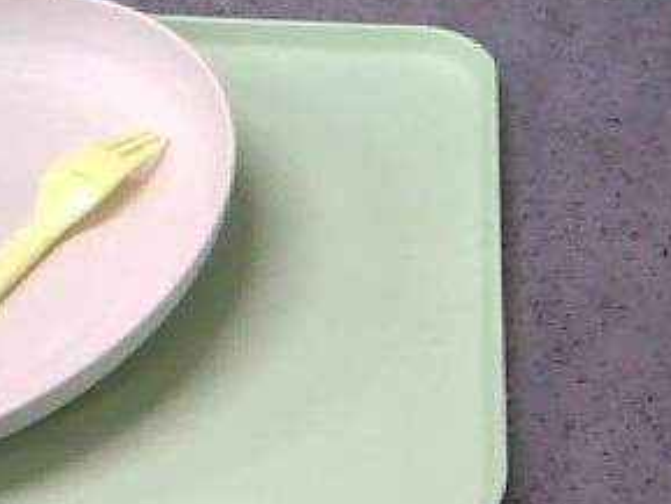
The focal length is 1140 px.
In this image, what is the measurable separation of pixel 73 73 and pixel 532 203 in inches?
7.34

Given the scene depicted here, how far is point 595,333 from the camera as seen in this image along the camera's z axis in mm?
364

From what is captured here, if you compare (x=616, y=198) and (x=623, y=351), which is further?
(x=616, y=198)

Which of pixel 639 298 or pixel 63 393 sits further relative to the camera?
pixel 639 298

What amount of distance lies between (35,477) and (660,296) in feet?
0.672

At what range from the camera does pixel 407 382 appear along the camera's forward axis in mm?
345

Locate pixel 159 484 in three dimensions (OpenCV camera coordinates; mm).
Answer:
(-49, 65, 317)

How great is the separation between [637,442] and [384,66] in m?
0.206

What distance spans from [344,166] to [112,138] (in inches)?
3.49

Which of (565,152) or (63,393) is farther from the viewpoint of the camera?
(565,152)

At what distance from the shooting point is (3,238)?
396 millimetres

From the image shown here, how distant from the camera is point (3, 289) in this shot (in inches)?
14.75

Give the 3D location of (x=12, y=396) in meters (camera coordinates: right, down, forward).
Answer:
(-0.097, 0.043, 0.342)

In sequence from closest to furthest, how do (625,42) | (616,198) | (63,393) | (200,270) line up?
(63,393)
(200,270)
(616,198)
(625,42)

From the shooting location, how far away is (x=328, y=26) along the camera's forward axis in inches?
18.98

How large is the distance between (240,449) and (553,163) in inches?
6.90

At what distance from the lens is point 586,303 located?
1.227 ft

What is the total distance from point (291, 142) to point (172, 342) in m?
0.111

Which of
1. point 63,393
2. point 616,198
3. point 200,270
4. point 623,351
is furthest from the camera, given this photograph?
point 616,198

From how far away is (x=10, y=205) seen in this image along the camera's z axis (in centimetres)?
40.8

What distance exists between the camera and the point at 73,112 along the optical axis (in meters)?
0.445

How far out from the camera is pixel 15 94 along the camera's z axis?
0.451m

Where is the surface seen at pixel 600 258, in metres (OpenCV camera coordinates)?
(0.090, 0.002, 0.390)
